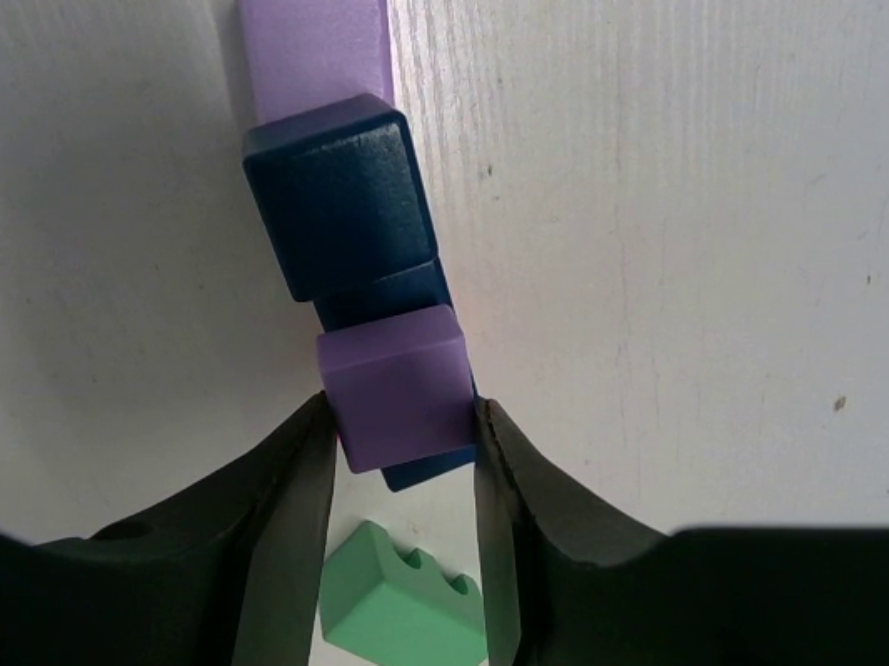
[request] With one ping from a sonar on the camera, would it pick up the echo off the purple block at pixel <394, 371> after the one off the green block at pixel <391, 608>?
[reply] no
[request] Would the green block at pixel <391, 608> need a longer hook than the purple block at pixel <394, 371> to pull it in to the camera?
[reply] yes
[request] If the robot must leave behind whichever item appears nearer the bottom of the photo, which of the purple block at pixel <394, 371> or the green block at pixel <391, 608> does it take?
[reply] the purple block
